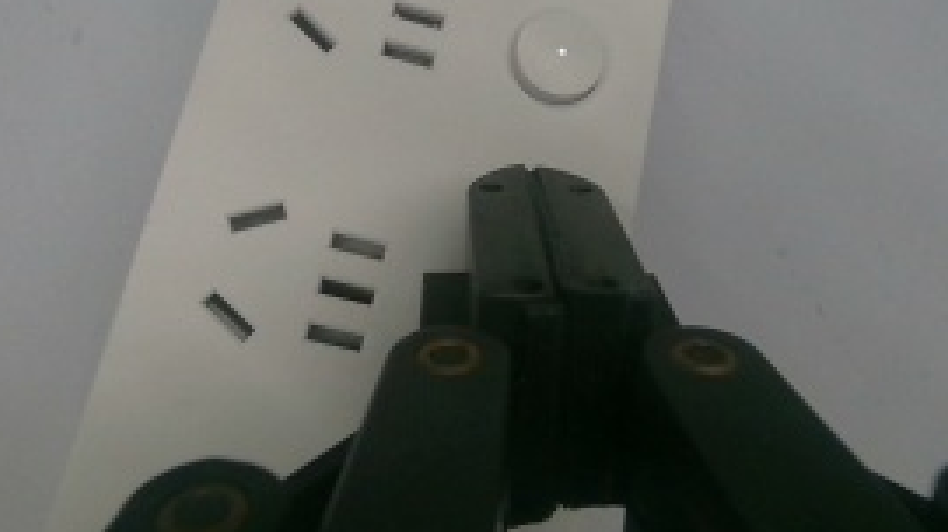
The depth at the power strip is 115 mm.
Measured across, the round button comes to 14 mm.
